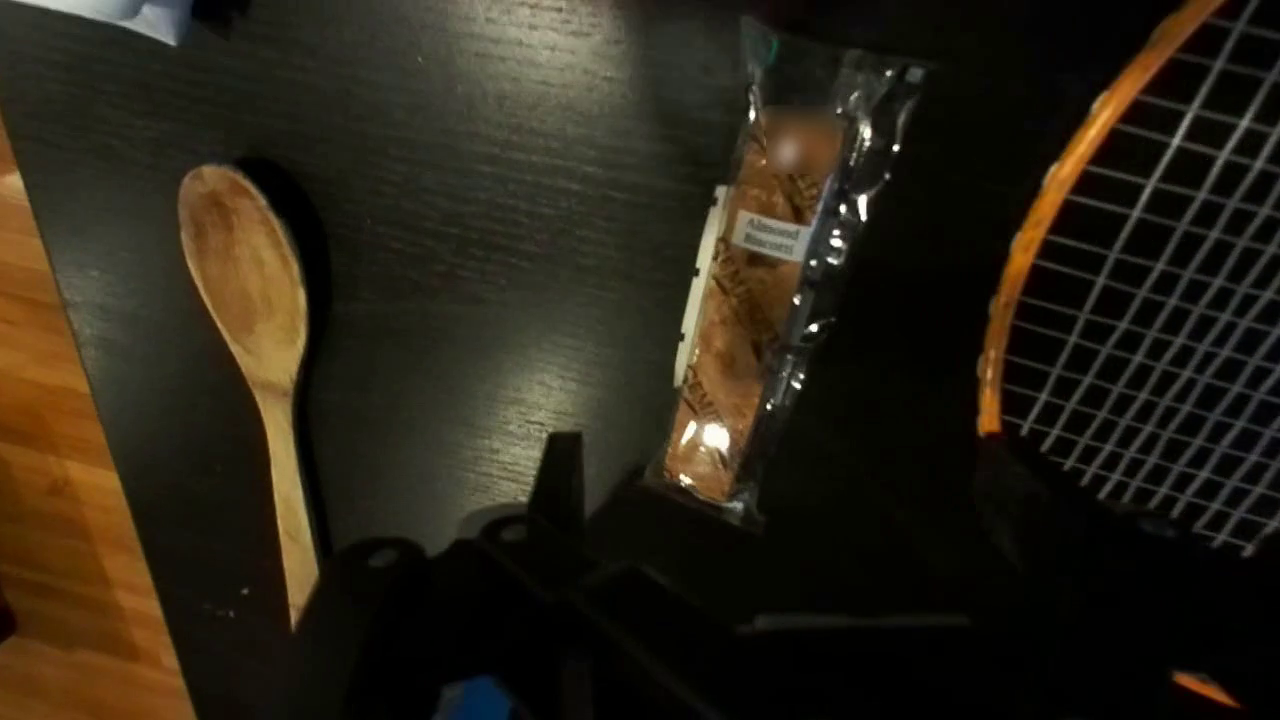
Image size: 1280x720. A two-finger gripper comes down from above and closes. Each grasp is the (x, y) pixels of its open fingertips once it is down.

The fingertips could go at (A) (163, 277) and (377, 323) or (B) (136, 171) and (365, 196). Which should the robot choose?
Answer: A

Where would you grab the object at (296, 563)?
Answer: [[248, 405], [332, 419]]

